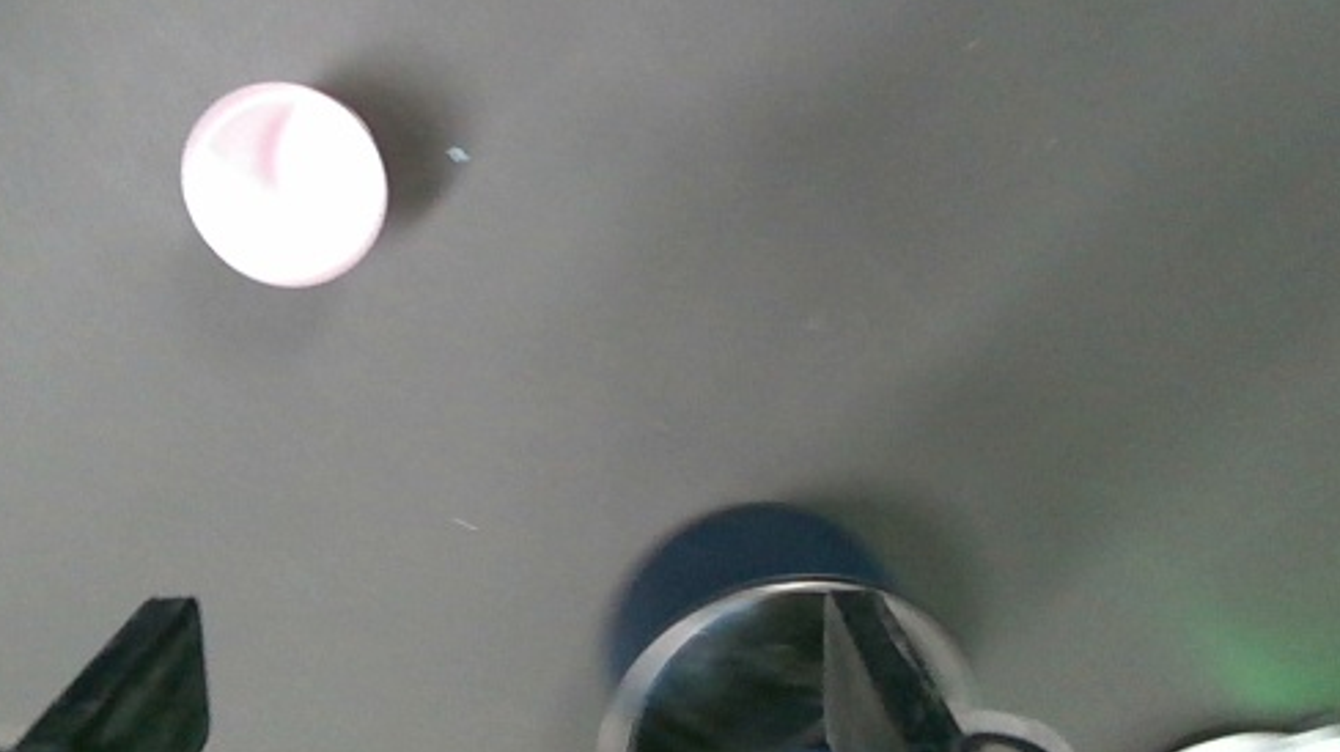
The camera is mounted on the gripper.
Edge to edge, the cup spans 0.078 meters.
